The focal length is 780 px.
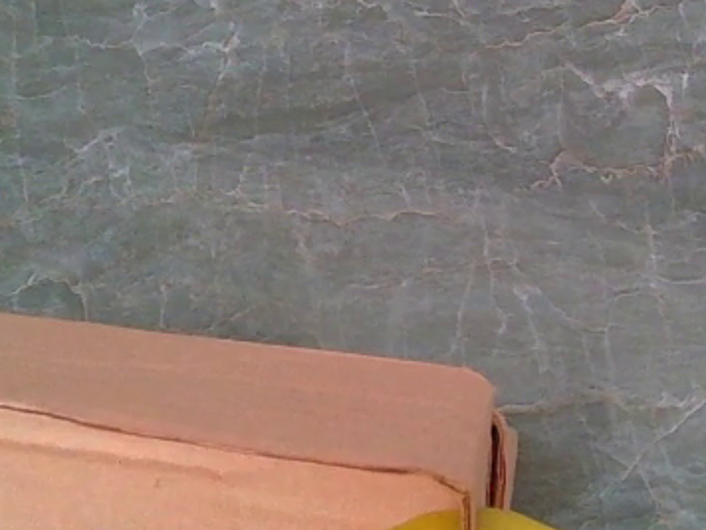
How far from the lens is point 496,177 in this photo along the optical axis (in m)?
0.22

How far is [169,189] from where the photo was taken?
244 mm

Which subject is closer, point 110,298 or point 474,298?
point 474,298

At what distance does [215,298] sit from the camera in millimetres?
233

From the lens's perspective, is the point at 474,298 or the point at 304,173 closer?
the point at 474,298

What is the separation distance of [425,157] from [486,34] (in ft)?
0.14

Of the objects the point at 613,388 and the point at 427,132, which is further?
the point at 427,132

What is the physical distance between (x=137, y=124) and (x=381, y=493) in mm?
185

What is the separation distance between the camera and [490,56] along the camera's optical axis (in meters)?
0.23

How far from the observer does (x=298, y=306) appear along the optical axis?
0.23 metres

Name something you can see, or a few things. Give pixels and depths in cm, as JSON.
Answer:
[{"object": "paper box", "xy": [125, 461], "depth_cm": 10.4}]

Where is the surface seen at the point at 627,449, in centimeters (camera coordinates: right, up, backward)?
(7.2, -4.8, -19.6)

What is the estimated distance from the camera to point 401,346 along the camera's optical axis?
0.22 meters

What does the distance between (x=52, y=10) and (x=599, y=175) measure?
18.5 centimetres

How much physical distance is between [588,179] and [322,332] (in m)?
0.09

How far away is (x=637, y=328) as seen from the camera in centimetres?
20.1

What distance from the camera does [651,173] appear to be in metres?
0.21

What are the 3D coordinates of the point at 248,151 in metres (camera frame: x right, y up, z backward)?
(-0.031, 0.034, -0.240)
